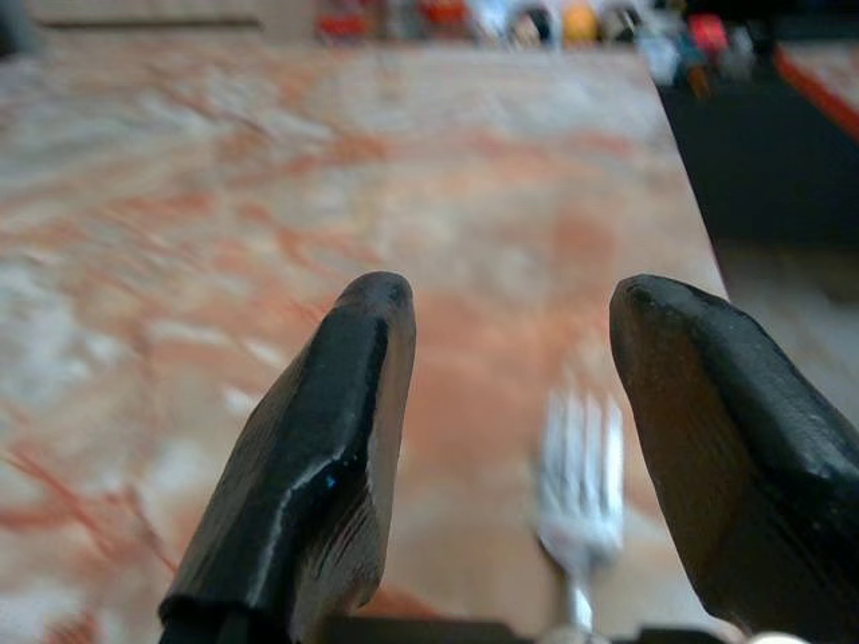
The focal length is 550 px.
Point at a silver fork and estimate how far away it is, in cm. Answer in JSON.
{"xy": [580, 529], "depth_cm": 15.8}
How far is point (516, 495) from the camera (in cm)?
16.8
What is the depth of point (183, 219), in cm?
34.5
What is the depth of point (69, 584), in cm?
15.1
